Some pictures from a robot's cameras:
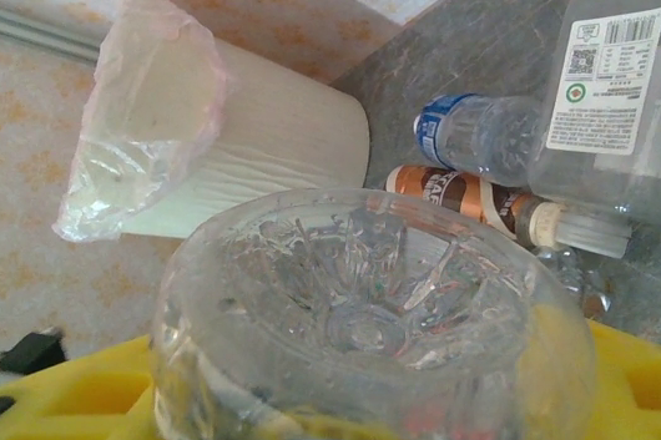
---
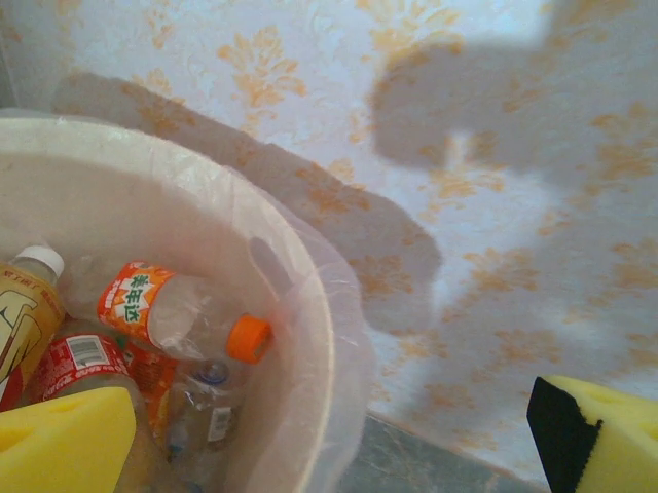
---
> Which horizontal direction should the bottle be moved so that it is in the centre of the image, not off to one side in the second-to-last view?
left
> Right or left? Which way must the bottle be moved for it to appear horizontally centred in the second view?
right
